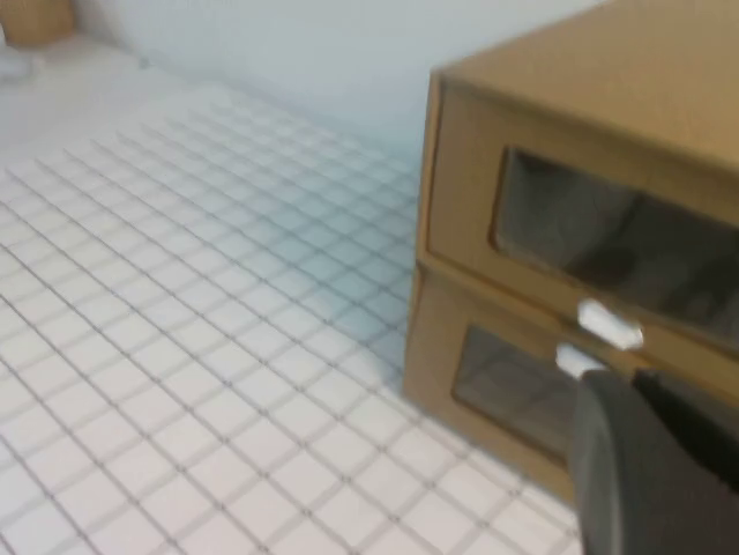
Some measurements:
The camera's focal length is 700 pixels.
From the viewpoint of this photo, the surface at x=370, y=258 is 76.5 cm away.
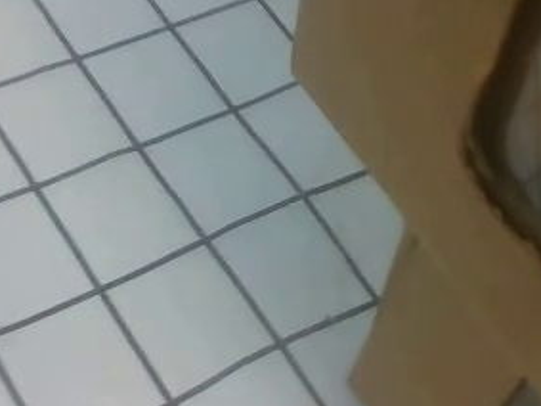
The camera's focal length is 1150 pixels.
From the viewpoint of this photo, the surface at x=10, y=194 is 40.7 cm away.
